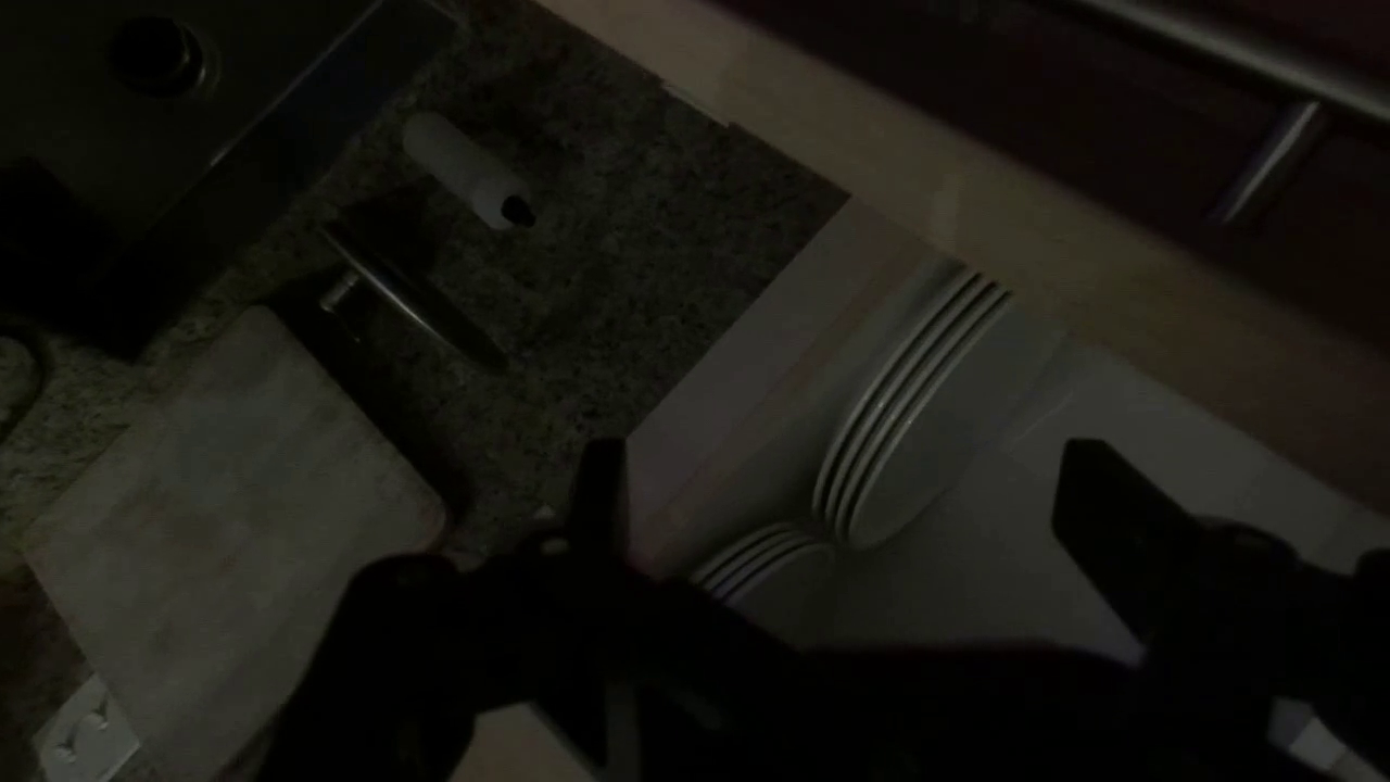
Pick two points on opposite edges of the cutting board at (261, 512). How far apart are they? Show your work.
True span ~ 37.5 cm
Endpoints: (99, 673), (362, 413)
Span in the image = sqrt((362 - 99)**2 + (673 - 413)**2) = 370 px
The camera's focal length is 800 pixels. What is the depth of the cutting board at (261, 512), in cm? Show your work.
Depth = focal length * true span / span in the image = 800 * 37.5 / 370 = 81.1 cm
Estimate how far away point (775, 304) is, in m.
0.502
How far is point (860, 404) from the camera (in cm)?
49.5
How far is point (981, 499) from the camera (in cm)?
66.2
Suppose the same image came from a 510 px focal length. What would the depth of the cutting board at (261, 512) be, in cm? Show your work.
Depth = focal length * true span / span in the image = 510 * 37.5 / 370 = 51.7 cm
